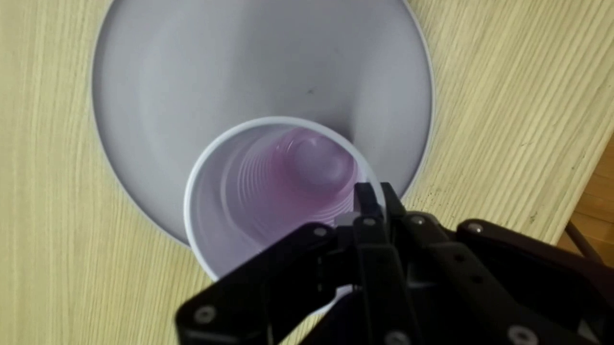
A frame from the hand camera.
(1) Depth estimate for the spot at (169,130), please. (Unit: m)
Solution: 0.292 m
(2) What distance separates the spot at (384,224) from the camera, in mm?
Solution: 129 mm
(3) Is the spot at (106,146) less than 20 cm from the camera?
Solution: no
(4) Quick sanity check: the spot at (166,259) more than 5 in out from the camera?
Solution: yes
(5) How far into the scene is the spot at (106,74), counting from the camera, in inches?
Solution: 10.9 in
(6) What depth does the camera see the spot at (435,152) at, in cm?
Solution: 28.2 cm
